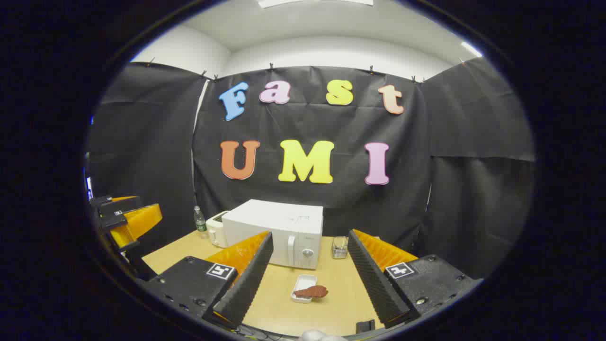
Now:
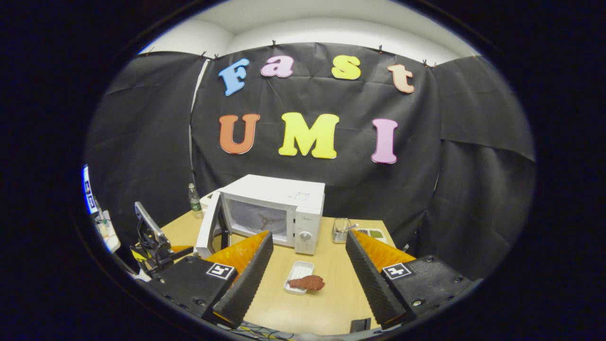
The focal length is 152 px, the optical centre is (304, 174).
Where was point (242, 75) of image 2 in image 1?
[242, 99]
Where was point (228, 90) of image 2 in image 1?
[228, 115]
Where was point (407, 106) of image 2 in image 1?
[397, 127]
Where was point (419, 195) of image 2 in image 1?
[413, 210]
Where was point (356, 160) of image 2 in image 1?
[351, 183]
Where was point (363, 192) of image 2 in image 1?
[359, 211]
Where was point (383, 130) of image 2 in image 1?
[375, 153]
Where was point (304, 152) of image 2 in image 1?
[302, 178]
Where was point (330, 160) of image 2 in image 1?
[327, 184]
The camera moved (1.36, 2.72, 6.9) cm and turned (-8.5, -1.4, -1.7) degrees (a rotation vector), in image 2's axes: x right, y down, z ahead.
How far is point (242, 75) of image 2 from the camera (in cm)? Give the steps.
Same point in image 1: (242, 99)
Lens distortion: too large to triangulate
Estimated depth ≈ 81.5 cm
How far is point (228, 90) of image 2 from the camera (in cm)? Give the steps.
Same point in image 1: (228, 115)
Lens distortion: too large to triangulate
Estimated depth ≈ 85.1 cm
